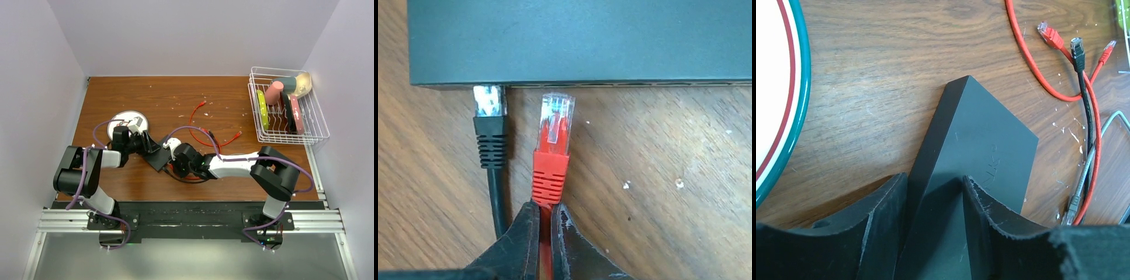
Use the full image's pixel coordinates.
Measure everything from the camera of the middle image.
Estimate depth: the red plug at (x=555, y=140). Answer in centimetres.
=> 13.3
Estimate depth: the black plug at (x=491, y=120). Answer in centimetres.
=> 14.5
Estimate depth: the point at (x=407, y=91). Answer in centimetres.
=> 16.7
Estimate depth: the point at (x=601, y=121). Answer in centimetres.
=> 15.7
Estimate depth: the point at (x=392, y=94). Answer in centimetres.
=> 16.8
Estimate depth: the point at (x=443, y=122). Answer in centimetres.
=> 16.5
